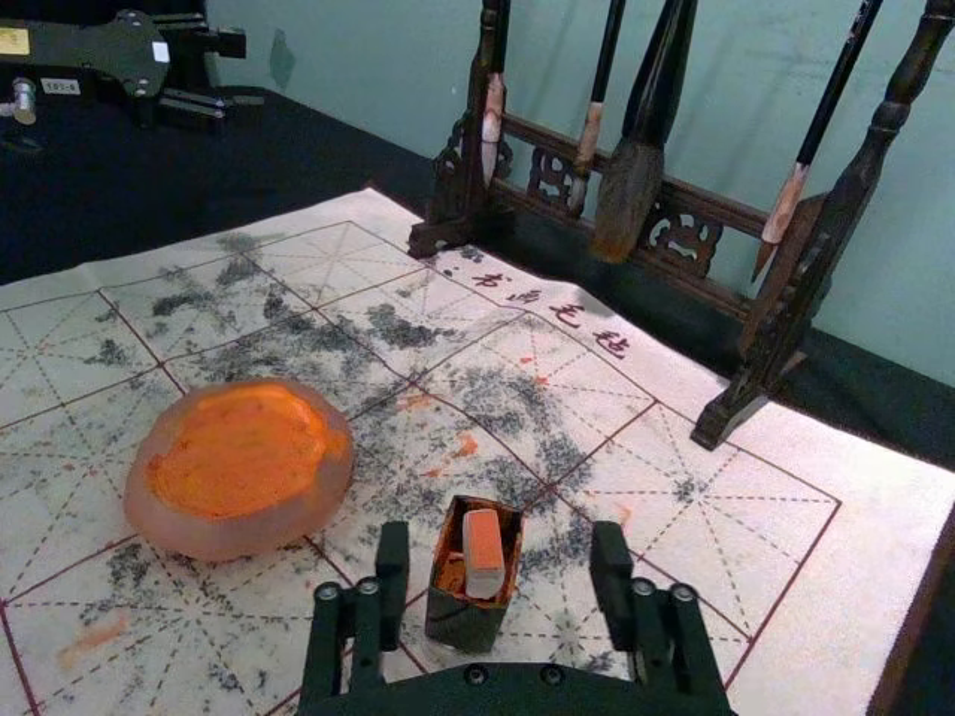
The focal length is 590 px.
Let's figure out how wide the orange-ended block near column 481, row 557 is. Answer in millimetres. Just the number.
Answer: 12
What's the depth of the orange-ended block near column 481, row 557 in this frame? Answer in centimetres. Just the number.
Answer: 16.7
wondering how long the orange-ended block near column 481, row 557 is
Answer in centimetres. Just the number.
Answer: 2.9
